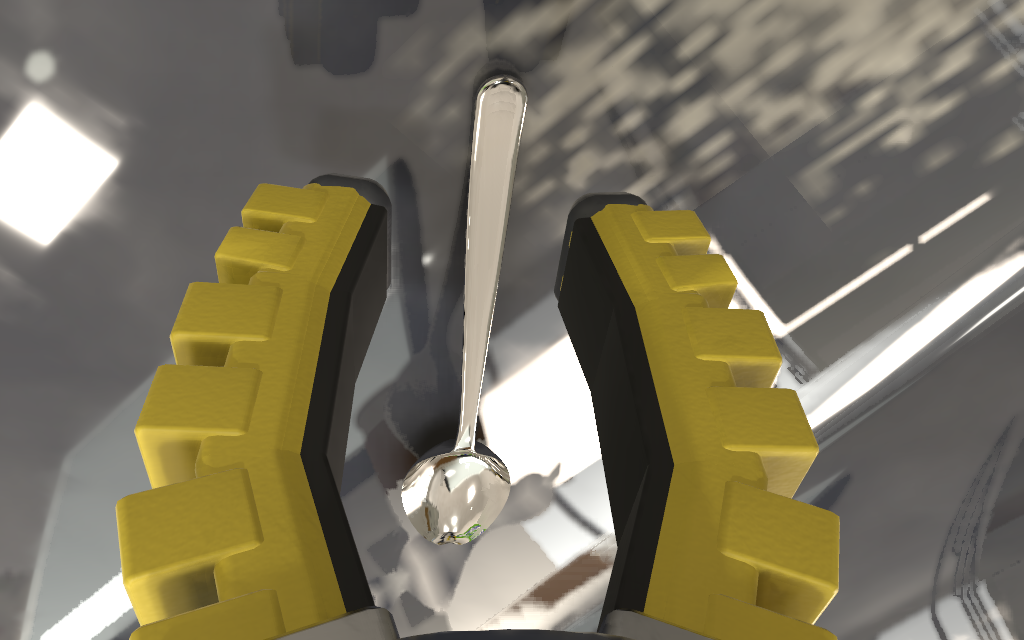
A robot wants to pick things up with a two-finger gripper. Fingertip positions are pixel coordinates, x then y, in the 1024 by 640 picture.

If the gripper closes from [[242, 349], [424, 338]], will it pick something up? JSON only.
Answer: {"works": false, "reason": "misses"}

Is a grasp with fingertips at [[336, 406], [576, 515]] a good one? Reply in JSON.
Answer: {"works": true}

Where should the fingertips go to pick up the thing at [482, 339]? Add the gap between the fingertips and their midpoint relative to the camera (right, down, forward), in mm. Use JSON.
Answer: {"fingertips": [[405, 390], [525, 387]], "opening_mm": 29, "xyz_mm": [-11, 17, 200]}

